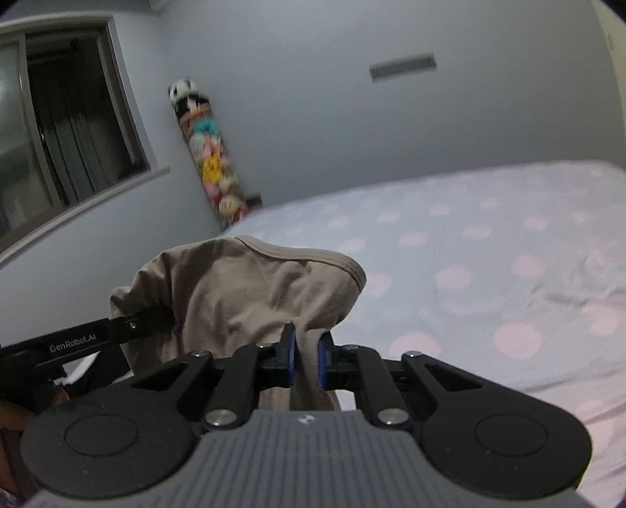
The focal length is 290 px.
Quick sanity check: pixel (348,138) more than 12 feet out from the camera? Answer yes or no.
No
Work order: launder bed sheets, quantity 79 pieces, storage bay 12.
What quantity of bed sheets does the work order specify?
The work order specifies 79 pieces.
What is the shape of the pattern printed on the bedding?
Round dots
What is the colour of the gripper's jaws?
Mainly black
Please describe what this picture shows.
A black gripper holds a brownish garment in a bedroom, with a bed, a window and a tall column of plush toys in the background.
